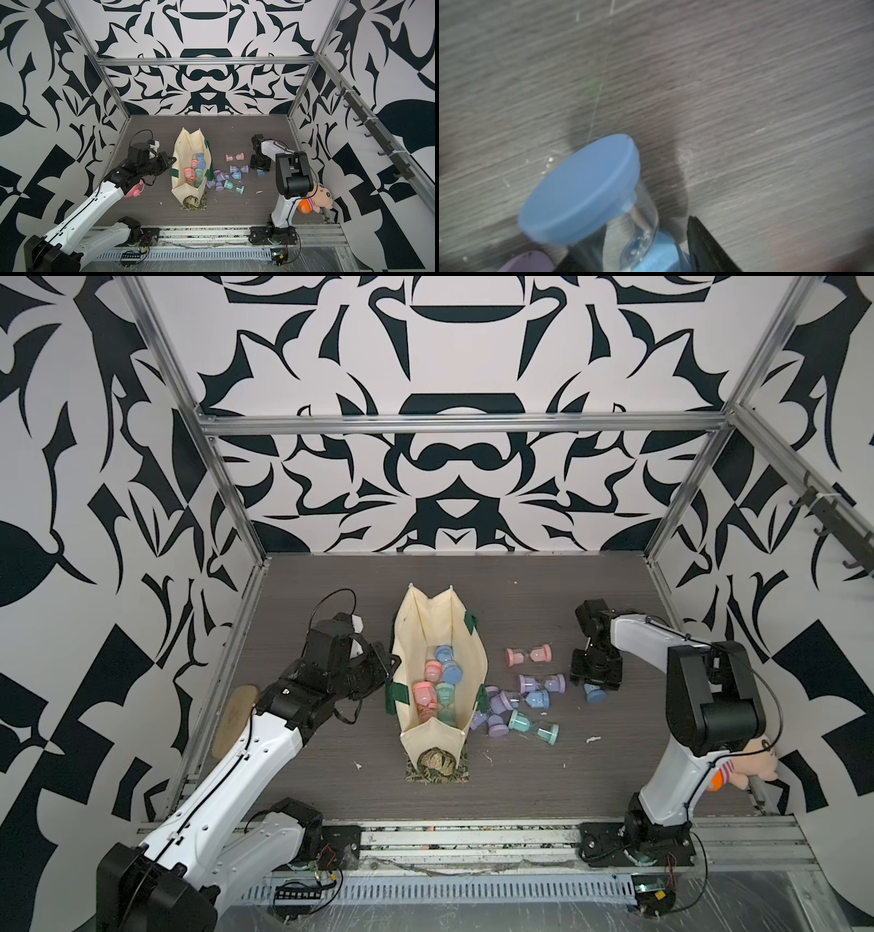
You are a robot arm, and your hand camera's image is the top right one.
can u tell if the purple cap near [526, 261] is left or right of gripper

left

